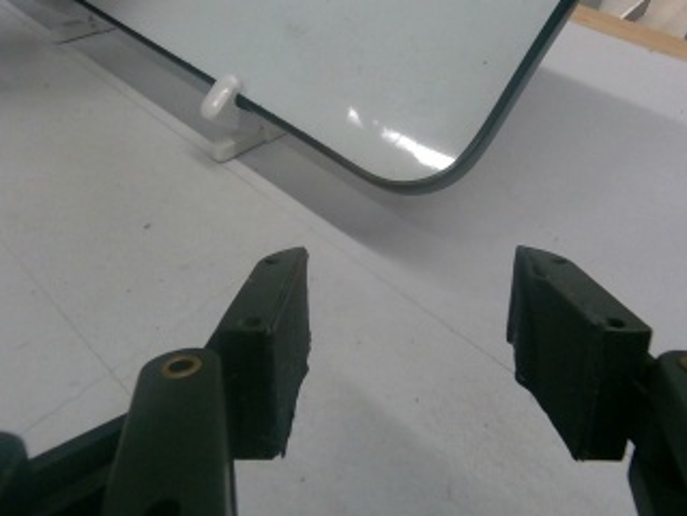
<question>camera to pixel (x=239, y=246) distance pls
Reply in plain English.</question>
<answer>In camera coordinates, pixel (x=239, y=246) has a depth of 19.7 cm.</answer>
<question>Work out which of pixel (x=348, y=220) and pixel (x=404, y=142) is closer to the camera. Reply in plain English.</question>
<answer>Depth-wise, of pixel (x=348, y=220) and pixel (x=404, y=142), the nearer is pixel (x=404, y=142).</answer>
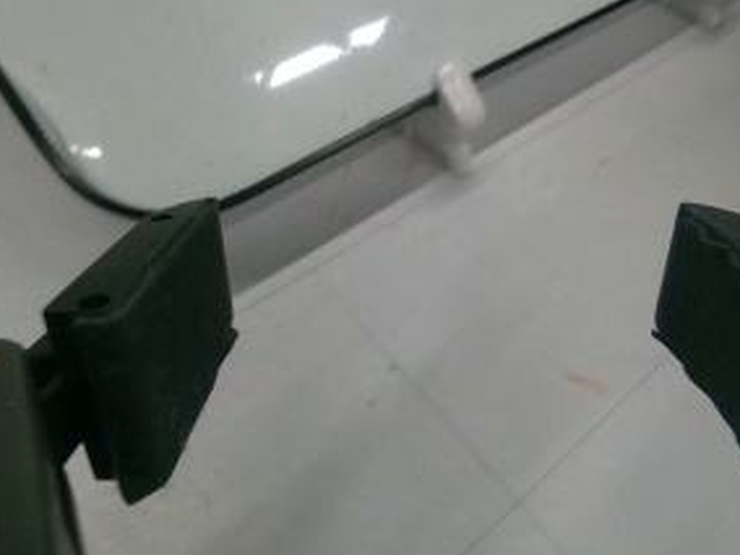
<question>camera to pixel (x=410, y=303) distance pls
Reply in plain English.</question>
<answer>In camera coordinates, pixel (x=410, y=303) has a depth of 17.7 cm.</answer>
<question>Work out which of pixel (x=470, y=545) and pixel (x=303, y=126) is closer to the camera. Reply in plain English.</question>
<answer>Depth-wise, of pixel (x=470, y=545) and pixel (x=303, y=126), the nearer is pixel (x=470, y=545).</answer>
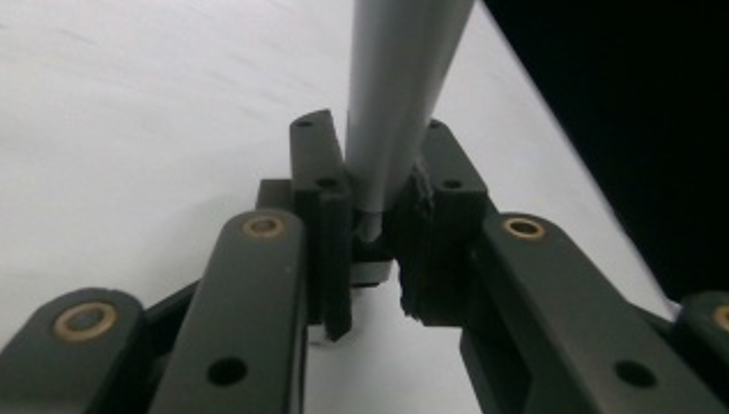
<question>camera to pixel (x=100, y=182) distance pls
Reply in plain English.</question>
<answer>In camera coordinates, pixel (x=100, y=182) has a depth of 9.6 cm.</answer>
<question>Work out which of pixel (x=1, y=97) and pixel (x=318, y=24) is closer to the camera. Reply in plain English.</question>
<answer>Depth-wise, of pixel (x=1, y=97) and pixel (x=318, y=24), the nearer is pixel (x=1, y=97).</answer>
